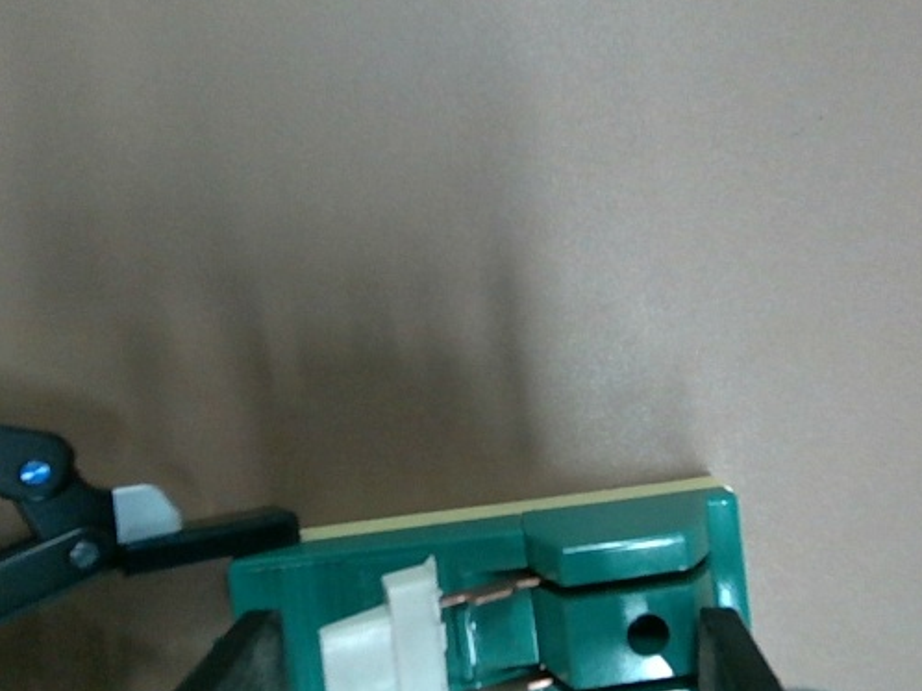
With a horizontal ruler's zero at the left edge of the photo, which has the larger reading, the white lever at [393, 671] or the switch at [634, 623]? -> the switch
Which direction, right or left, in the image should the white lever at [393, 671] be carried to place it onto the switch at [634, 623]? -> right
